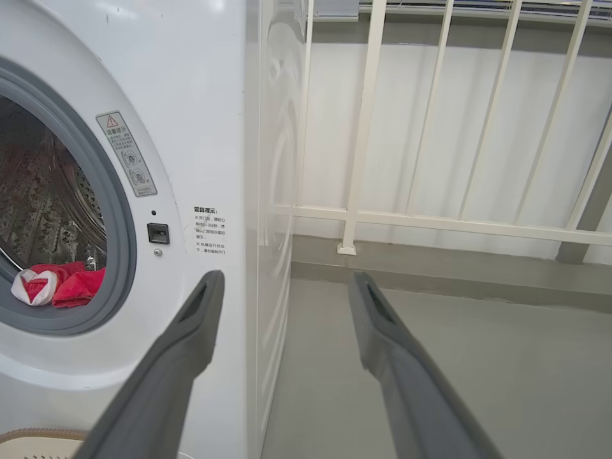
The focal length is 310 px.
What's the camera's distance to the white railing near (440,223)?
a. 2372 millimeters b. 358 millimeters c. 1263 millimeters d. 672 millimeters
c. 1263 millimeters
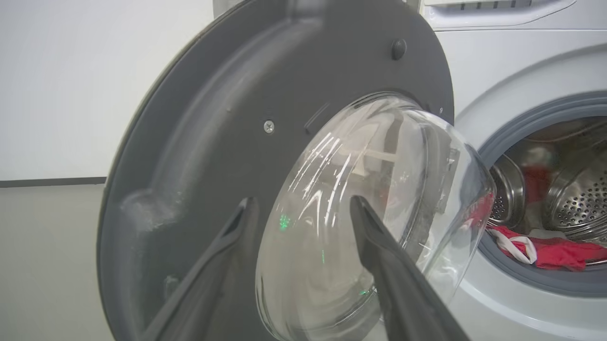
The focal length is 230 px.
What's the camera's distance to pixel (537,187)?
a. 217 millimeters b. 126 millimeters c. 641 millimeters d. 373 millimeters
c. 641 millimeters
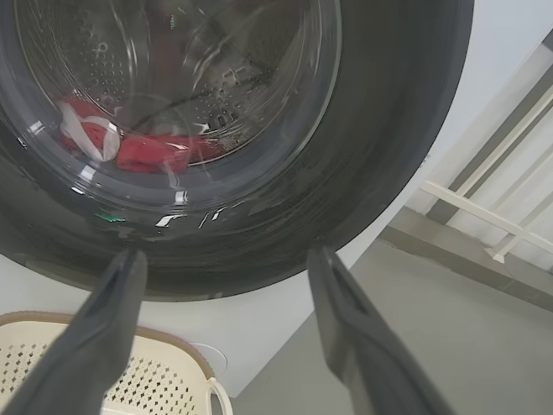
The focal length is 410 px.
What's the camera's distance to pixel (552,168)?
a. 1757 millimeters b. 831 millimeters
a. 1757 millimeters
